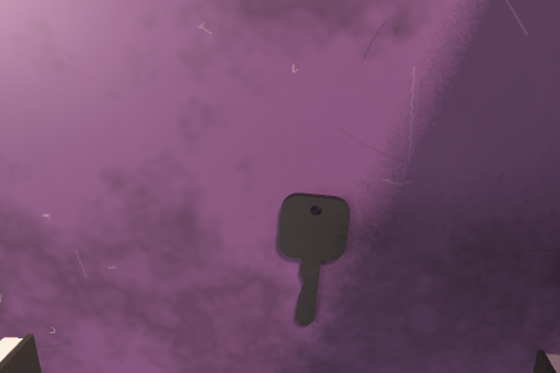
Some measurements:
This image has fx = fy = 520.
(1) What translation, sideways and vertical only, points the jaws at point (132,132)?
Solution: Left by 2.4 inches and up by 1.2 inches.
(2) Sighting down the gripper, is the key within 0.9 inches of that line?
Solution: Yep.
(3) What is the depth gap between the gripper fingertips and the key, along the approach direction only?
Solution: 3.3 inches.
(4) would 2 inches of forward travel leave the gripper short of point (132,132)
Solution: Yep.
